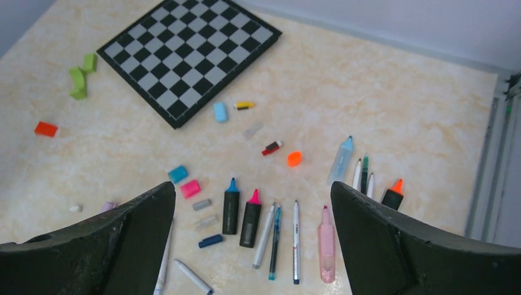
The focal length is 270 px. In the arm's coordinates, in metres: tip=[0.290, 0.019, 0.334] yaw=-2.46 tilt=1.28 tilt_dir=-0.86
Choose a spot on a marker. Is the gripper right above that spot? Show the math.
Marker: pixel (261, 247)
Spot straight below the gripper: (277, 238)
Gap right in the image ≈ -0.027 m
Gap up in the image ≈ -0.014 m
Image right, in the arm's axes = (cos(yaw), sin(yaw)) = (cos(-2.46), sin(-2.46)) = (-0.777, -0.630)
Image up, in the arm's axes = (-sin(yaw), cos(yaw)) = (0.630, -0.777)
Move = gap right × image right + gap up × image up = -0.027 × (-0.777, -0.630) + (-0.014) × (0.630, -0.777) = (0.012, 0.028) m
New position = tip + move = (0.290, 0.019) + (0.012, 0.028) = (0.302, 0.047) m
Length of the move = √(0.012² + 0.028²) = 0.030 m
Lined up (within 0.02 m)? 0.030 ≥ 0.02, so no
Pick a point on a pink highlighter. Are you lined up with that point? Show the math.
Pink highlighter: pixel (326, 233)
Spot straight below the gripper: (277, 238)
Gap right in the image ≈ 0.080 m
Gap up in the image ≈ 0.006 m
Image right, in the arm's axes = (cos(yaw), sin(yaw)) = (cos(-2.46), sin(-2.46)) = (-0.777, -0.630)
Image up, in the arm's axes = (-sin(yaw), cos(yaw)) = (0.630, -0.777)
Move = gap right × image right + gap up × image up = 0.080 × (-0.777, -0.630) + 0.006 × (0.630, -0.777) = (-0.058, -0.055) m
New position = tip + move = (0.290, 0.019) + (-0.058, -0.055) = (0.232, -0.036) m
Length of the move = √((-0.058)² + (-0.055)²) = 0.080 m
Lined up (within 0.02 m)? 0.080 ≥ 0.02, so no
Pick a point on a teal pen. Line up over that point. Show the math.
Teal pen: pixel (277, 214)
Spot straight below the gripper: (277, 238)
Gap right in the image ≈ 0.001 m
Gap up in the image ≈ 0.039 m
Image right, in the arm's axes = (cos(yaw), sin(yaw)) = (cos(-2.46), sin(-2.46)) = (-0.777, -0.630)
Image up, in the arm's axes = (-sin(yaw), cos(yaw)) = (0.630, -0.777)
Move = gap right × image right + gap up × image up = 0.001 × (-0.777, -0.630) + 0.039 × (0.630, -0.777) = (0.024, -0.031) m
New position = tip + move = (0.290, 0.019) + (0.024, -0.031) = (0.314, -0.012) m
Length of the move = √(0.024² + (-0.031)²) = 0.039 m
Lined up to begin with (within 0.02 m)? 0.039 ≥ 0.02, so no
